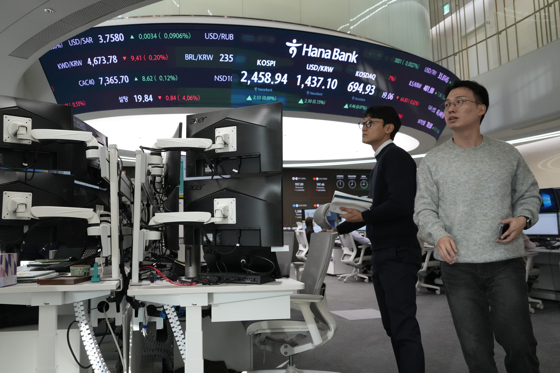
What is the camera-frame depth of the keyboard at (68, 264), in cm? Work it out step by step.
Edges: (45, 268), (101, 252)
Real size parallel to the image plane: about 30.0 cm
Apparent size = sqrt((101 - 45)^2 + (268 - 252)^2) = 58 px
Focal length: about 410 px
Distance from the camera = focal length * real size / apparent size = 410 * 30.0 / 58 = 212.1 cm
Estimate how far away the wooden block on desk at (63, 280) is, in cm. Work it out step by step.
Edges: (36, 281), (90, 280)
Real size parallel to the image plane: about 21.1 cm
Apparent size = sqrt((90 - 36)^2 + (281 - 280)^2) = 54 px
Distance from the camera = focal length * real size / apparent size = 410 * 21.1 / 54 = 160.2 cm
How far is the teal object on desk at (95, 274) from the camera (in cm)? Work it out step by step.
Edges: (97, 262), (93, 282)
Real size parallel to the image plane: about 8.2 cm
Apparent size = sqrt((97 - 93)^2 + (282 - 262)^2) = 20 px
Distance from the camera = focal length * real size / apparent size = 410 * 8.2 / 20 = 168.1 cm
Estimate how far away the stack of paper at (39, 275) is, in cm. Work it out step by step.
Edges: (16, 276), (58, 274)
Real size parallel to the image plane: about 19.5 cm
Apparent size = sqrt((58 - 16)^2 + (276 - 274)^2) = 42 px
Distance from the camera = focal length * real size / apparent size = 410 * 19.5 / 42 = 190.4 cm
